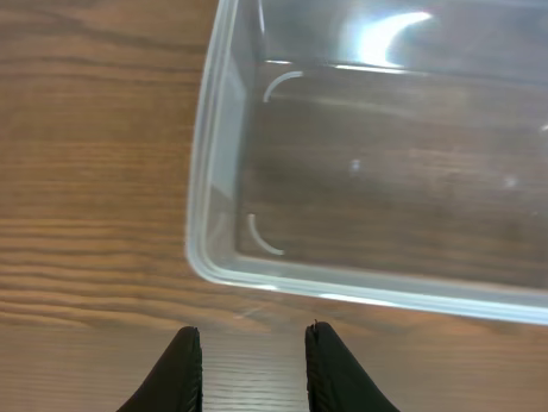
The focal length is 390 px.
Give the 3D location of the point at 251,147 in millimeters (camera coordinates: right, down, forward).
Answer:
(-18, -46, 305)

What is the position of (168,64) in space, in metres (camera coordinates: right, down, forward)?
(-0.087, -0.116, 0.317)

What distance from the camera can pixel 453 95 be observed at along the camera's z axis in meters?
0.308

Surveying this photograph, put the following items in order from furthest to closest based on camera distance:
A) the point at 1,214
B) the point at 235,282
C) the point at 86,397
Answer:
1. the point at 1,214
2. the point at 86,397
3. the point at 235,282

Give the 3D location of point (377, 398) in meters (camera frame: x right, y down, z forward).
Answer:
(0.016, 0.030, 0.060)

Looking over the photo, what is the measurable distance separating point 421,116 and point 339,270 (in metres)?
0.139

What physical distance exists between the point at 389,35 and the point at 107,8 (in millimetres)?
238

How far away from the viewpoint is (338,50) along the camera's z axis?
315mm

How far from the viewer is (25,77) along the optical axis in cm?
31.8

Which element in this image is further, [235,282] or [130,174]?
[130,174]

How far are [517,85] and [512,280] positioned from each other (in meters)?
0.155

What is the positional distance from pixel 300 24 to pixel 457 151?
6.45 inches

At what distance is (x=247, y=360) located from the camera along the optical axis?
0.924 ft

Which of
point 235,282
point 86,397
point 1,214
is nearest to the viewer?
point 235,282

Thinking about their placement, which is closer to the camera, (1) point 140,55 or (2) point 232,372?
(2) point 232,372

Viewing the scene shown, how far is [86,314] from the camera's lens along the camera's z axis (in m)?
0.289

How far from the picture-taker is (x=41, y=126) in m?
0.311

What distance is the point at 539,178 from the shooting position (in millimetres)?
297

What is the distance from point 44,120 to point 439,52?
32.7cm

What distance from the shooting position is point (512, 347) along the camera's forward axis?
0.279 m

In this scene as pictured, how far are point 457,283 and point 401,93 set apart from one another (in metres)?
0.154

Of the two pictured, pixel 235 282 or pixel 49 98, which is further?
pixel 49 98

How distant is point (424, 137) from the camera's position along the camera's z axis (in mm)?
303
